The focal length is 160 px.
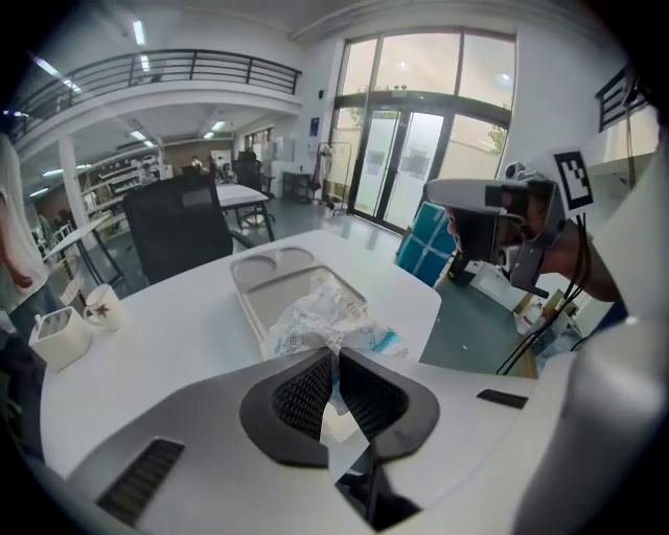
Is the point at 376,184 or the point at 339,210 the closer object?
the point at 376,184

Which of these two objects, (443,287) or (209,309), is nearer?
(209,309)

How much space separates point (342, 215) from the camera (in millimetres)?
3587

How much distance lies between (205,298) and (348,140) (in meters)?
4.005

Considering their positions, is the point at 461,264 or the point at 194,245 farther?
the point at 461,264

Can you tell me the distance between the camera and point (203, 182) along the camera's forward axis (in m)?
0.623

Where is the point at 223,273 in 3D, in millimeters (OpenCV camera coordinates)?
(-320, 13, 409)

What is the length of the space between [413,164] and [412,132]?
0.622 metres

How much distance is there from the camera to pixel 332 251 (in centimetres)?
61.2

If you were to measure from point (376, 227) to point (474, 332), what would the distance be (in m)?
2.629

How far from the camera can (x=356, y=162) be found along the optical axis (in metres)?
3.035

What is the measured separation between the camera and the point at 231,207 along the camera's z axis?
1.020m

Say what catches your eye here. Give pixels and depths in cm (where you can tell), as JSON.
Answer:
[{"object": "packet", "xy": [326, 318]}, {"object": "box", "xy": [275, 275], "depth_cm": 32.6}]

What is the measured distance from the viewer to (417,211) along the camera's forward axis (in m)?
2.705

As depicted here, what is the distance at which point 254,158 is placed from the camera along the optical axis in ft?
7.516

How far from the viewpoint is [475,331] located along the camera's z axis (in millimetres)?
1317

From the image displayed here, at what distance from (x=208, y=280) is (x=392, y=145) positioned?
138.93 inches

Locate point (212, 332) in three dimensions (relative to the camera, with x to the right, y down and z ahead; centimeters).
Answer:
(-25.3, 13.5, 27.3)
